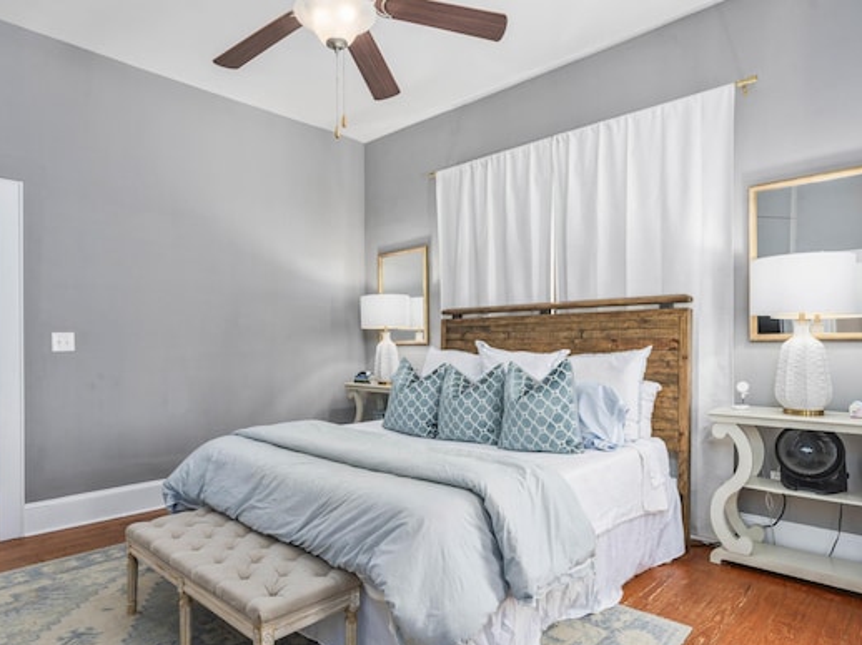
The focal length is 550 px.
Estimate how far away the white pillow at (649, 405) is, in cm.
305.9
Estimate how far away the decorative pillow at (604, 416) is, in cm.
276.6
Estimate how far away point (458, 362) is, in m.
3.576
